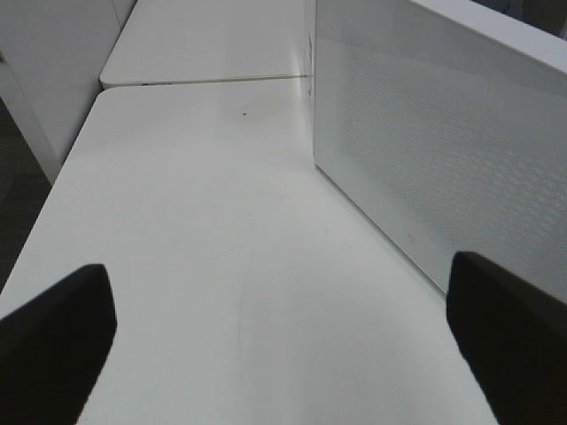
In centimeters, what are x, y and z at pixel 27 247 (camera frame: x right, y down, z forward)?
(-29.1, 6.2, 50.5)

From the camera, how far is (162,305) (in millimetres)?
437

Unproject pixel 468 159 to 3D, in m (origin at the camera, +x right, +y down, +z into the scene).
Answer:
(0.138, -0.025, 0.326)

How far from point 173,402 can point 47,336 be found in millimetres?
315

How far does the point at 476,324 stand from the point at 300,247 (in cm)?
37.3

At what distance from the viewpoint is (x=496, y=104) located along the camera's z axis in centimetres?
28.5

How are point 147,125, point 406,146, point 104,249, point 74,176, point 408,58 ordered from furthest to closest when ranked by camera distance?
1. point 147,125
2. point 74,176
3. point 104,249
4. point 406,146
5. point 408,58

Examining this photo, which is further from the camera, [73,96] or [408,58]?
[73,96]

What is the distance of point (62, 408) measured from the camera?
9.6cm

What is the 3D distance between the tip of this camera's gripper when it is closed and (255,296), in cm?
32.6

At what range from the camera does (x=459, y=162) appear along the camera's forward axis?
334mm

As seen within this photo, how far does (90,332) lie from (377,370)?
32.0cm

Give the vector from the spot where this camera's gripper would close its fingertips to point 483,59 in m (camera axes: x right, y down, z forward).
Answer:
(0.128, -0.117, 0.160)

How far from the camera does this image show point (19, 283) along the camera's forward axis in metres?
0.468

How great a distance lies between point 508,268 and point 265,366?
214mm

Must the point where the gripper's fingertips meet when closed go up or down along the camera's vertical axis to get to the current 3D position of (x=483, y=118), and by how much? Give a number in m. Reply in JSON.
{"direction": "up", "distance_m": 0.083}

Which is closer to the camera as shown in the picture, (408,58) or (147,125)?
(408,58)

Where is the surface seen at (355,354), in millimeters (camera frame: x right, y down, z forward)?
(65, 143, 388)

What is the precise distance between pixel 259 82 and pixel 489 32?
509mm

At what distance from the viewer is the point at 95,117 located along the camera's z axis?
27.47 inches

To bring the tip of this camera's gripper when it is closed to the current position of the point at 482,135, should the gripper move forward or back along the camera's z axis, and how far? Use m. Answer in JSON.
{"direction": "forward", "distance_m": 0.184}

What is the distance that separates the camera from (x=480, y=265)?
109 millimetres

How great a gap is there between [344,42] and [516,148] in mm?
192

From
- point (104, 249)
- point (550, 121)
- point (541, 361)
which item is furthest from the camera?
point (104, 249)

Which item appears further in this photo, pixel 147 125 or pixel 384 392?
pixel 147 125

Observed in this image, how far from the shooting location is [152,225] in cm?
51.8

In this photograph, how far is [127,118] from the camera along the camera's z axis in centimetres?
69.2
